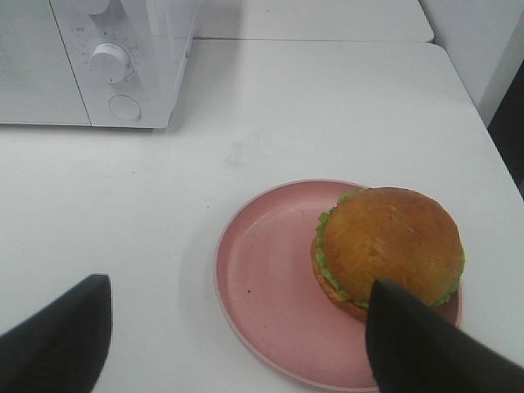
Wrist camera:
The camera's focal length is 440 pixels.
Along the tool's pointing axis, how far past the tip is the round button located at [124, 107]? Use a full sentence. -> The approach-axis offset between the TCP and the round button located at [124, 107] is 0.411 m.
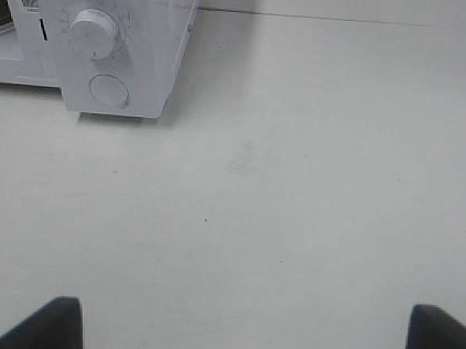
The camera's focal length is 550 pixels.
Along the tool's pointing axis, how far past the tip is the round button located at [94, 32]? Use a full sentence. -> The approach-axis offset between the TCP and the round button located at [94, 32] is 0.369 m.
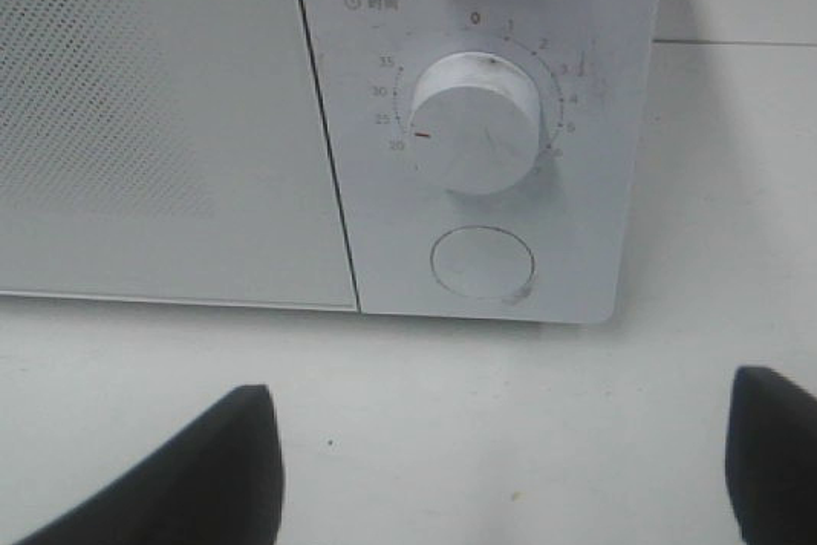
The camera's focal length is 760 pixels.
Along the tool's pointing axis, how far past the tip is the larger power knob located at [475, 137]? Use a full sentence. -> The approach-axis offset between the TCP and the larger power knob located at [475, 137] is 0.101 m.
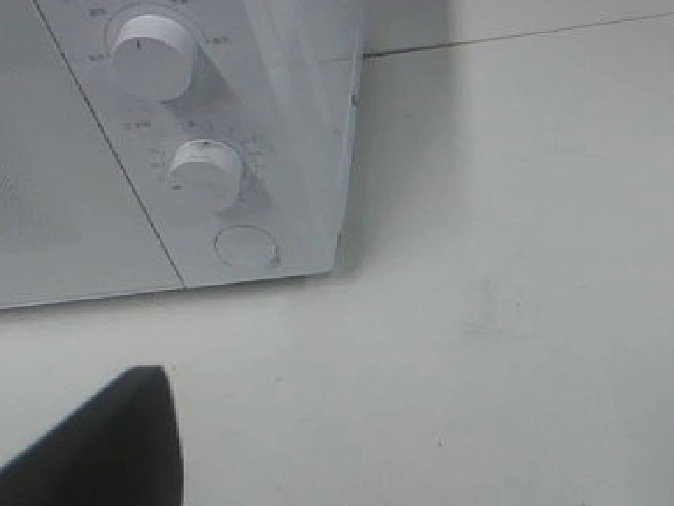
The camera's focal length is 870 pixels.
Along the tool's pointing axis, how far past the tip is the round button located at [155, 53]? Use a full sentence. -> The approach-axis offset between the TCP and the round button located at [155, 53] is 0.288 m.
